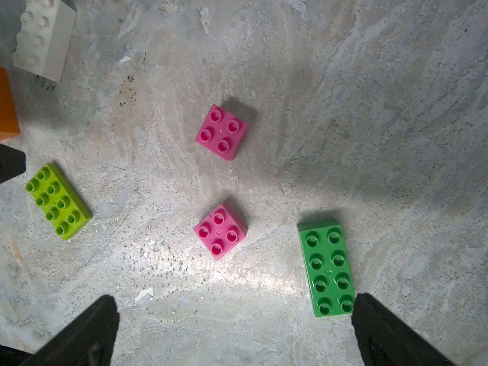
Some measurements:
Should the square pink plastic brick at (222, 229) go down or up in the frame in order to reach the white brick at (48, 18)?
up
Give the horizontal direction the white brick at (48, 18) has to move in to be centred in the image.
right
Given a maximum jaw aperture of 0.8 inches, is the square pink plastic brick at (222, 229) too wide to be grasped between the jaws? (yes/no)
yes
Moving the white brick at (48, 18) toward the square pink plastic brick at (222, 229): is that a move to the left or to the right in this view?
right
